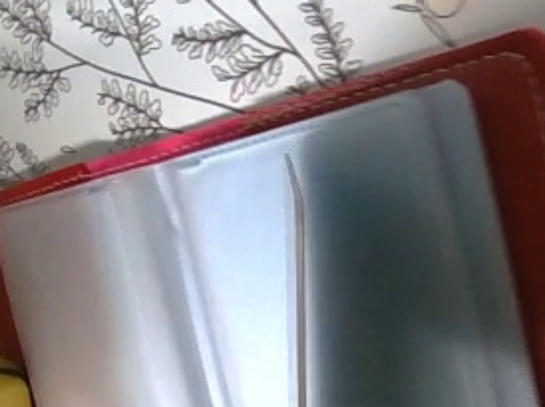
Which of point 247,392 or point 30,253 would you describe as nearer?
point 247,392

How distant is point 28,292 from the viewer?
0.187 m

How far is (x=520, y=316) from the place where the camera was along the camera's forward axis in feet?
0.403

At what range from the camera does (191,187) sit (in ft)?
0.521

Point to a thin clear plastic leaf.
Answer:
(295, 342)

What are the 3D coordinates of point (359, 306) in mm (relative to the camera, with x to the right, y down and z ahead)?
(16, 19, 139)

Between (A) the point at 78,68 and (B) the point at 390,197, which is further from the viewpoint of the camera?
(A) the point at 78,68

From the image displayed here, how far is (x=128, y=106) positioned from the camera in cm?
16.8

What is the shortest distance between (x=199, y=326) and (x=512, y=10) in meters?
0.084

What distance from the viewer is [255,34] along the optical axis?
0.146m

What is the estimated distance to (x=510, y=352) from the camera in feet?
0.410

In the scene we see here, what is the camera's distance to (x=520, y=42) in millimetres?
118

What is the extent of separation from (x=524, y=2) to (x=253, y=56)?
5.1cm

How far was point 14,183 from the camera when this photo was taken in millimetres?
195

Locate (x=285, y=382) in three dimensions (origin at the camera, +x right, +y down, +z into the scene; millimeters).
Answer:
(3, 35, 151)

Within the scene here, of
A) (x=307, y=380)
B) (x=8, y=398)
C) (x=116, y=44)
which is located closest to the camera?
(x=307, y=380)

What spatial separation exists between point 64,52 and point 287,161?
0.210 ft
